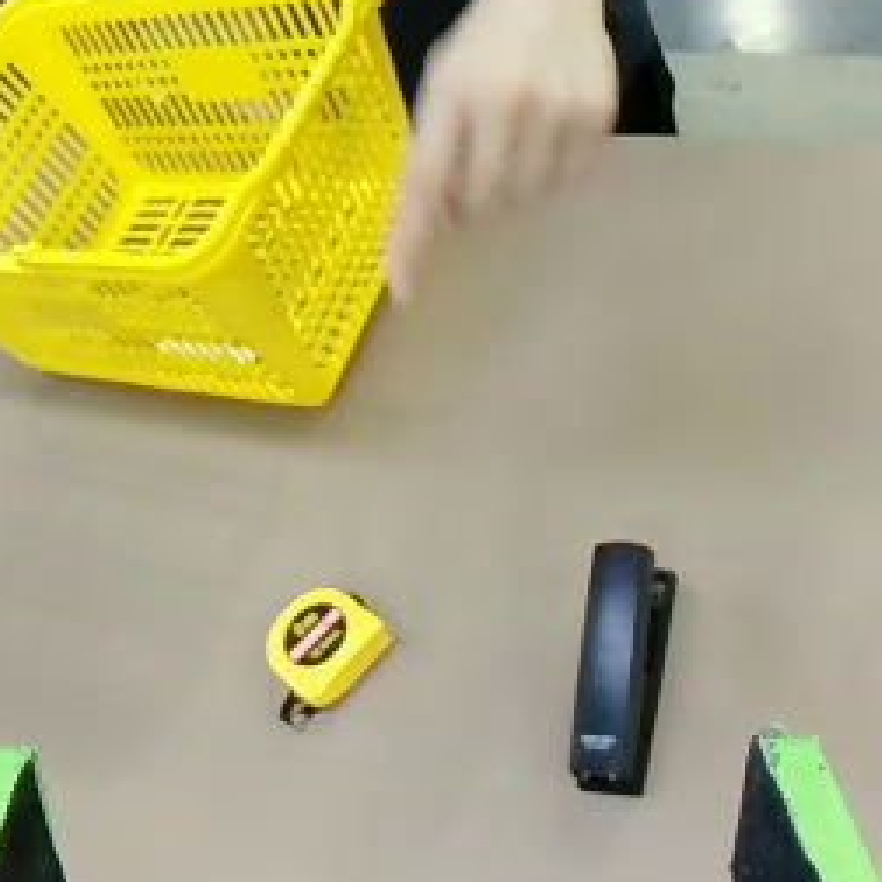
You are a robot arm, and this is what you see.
> how wide would u say the round yellow tape measure at (327, 638) is
6.1 centimeters
